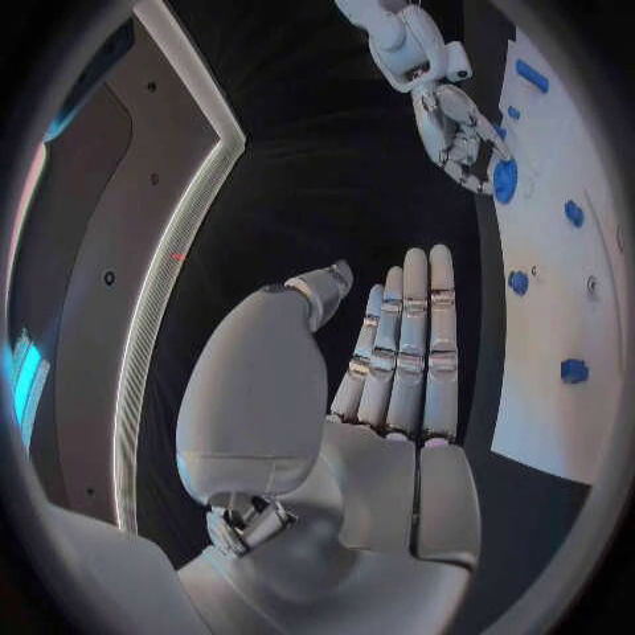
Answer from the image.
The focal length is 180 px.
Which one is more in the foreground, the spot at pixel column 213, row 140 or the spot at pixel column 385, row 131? The spot at pixel column 385, row 131.
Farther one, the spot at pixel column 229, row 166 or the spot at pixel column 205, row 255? The spot at pixel column 229, row 166.
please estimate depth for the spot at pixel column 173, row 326 937 millimeters.
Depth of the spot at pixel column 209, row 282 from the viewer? 892 millimeters.
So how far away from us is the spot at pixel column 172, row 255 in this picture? 1012 millimeters.
